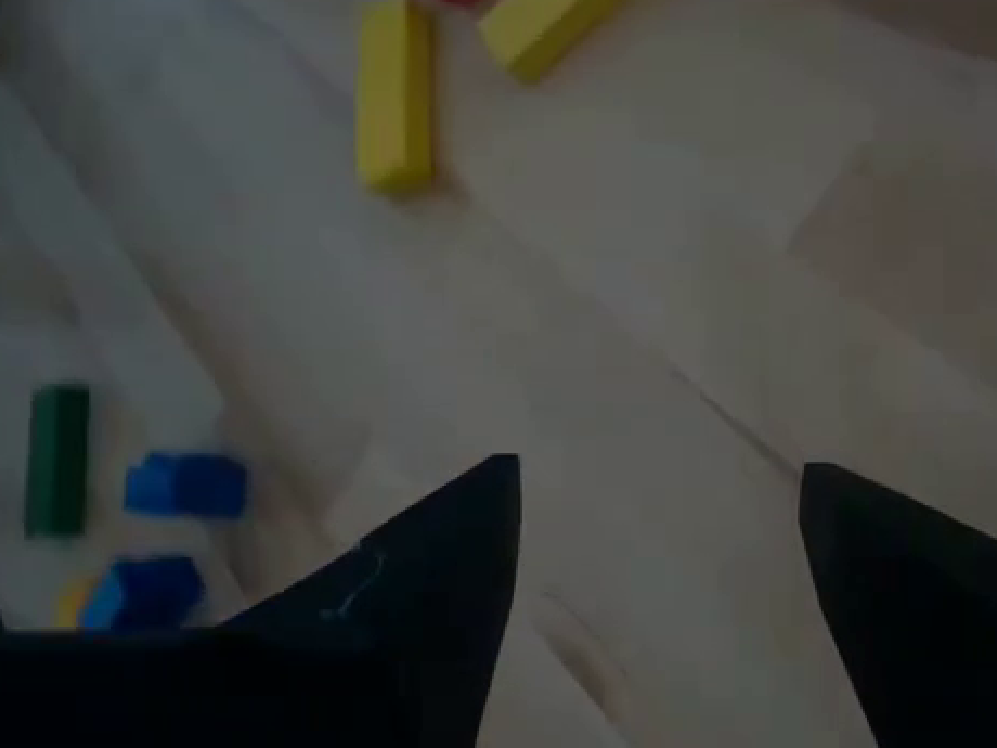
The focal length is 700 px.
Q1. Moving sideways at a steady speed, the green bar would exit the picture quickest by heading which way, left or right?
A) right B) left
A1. B

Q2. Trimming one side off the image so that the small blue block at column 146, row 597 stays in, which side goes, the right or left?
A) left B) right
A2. B

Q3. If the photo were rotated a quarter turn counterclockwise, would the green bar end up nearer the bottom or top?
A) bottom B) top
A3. A

